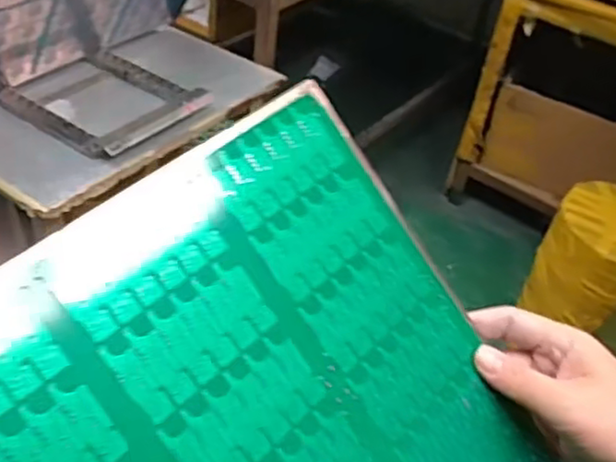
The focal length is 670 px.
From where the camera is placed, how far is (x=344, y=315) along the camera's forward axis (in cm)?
35.2

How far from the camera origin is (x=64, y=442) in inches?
10.87

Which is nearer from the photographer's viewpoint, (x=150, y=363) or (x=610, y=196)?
(x=150, y=363)

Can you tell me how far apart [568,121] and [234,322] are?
1.244 m

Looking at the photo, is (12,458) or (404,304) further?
(404,304)

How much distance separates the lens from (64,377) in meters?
0.280

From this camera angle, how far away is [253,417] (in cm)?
31.7

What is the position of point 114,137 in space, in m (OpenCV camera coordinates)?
(-0.244, -0.118, 0.843)

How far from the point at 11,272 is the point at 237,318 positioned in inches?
4.06

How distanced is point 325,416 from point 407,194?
1.314 meters

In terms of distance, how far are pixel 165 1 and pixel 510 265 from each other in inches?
34.68

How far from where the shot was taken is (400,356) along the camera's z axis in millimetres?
365

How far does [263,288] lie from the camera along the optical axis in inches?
13.13

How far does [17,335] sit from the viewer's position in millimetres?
274

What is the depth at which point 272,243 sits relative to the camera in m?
0.338

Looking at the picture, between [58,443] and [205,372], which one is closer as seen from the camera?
[58,443]

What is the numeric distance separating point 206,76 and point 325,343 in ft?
2.889

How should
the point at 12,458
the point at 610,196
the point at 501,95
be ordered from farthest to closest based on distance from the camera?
the point at 501,95, the point at 610,196, the point at 12,458

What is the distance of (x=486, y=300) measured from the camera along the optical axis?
1.468 m

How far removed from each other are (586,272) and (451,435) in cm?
86.2

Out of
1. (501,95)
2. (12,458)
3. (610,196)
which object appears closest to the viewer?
(12,458)

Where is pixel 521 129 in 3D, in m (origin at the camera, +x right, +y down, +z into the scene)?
(0.457, -0.218, 1.445)

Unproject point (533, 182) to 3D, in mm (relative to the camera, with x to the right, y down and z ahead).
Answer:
(500, -110, 1504)
